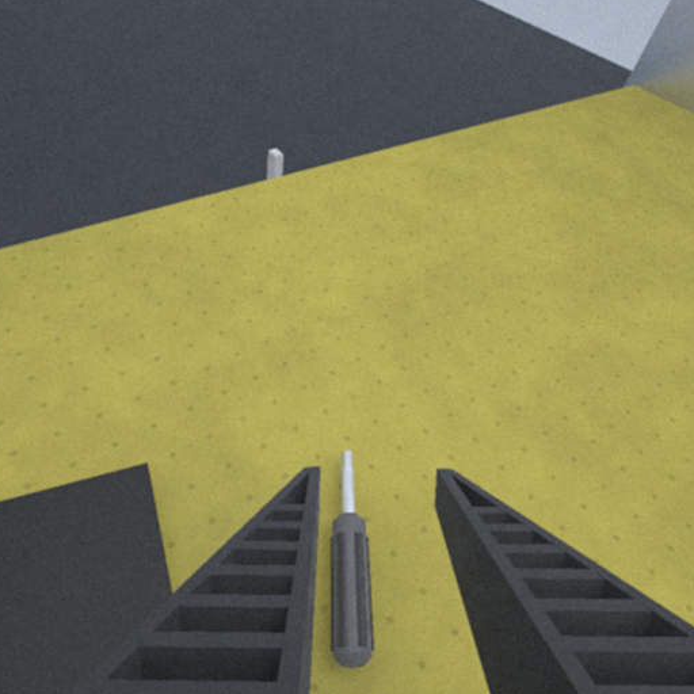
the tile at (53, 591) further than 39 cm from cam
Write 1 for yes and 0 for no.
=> 0
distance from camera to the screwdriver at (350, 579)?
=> 20.2 cm from the camera.
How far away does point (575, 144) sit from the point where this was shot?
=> Somewhere near 55.2 cm.
